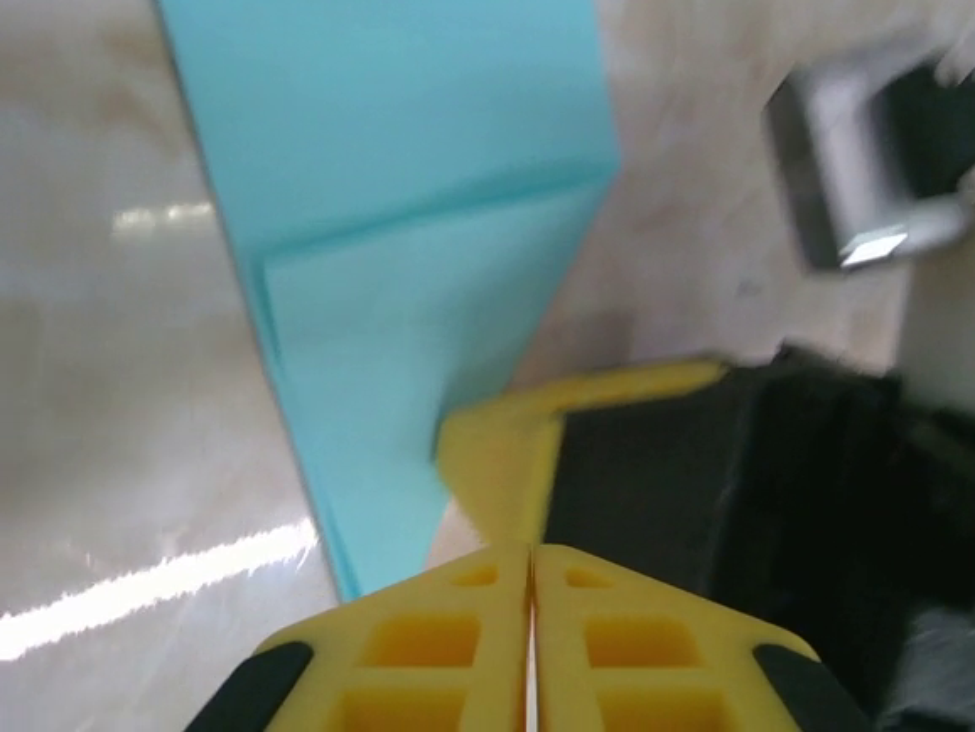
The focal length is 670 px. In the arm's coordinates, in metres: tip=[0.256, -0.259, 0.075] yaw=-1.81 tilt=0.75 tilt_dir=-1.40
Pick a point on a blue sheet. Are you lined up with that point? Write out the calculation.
Blue sheet: pixel (395, 90)
Spot straight below the gripper: (347, 457)
Error right in the picture ≈ 0.014 m
Error up in the picture ≈ 0.075 m
Picture right, in the arm's axes = (cos(yaw), sin(yaw)) = (cos(-1.81), sin(-1.81)) = (-0.237, -0.972)
Picture up, in the arm's axes = (-sin(yaw), cos(yaw)) = (0.972, -0.237)
Move = error right · picture right + error up · picture up = 0.014 · (-0.237, -0.972) + 0.075 · (0.972, -0.237) = (0.070, -0.031) m
Goal = tip + move = (0.256, -0.259) + (0.070, -0.031) = (0.326, -0.290) m
Distance to move = √(0.070² + (-0.031)²) = 0.077 m
Lined up (within 0.02 m)? 0.077 ≥ 0.02, so no
